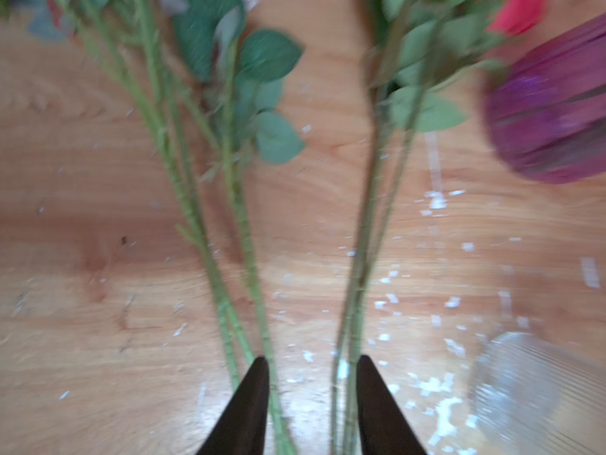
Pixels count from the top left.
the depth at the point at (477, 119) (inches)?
9.1
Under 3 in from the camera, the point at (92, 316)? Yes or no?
No
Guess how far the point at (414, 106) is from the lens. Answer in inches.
7.7
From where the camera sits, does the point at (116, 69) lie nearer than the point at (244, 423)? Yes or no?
No
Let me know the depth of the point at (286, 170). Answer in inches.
7.7
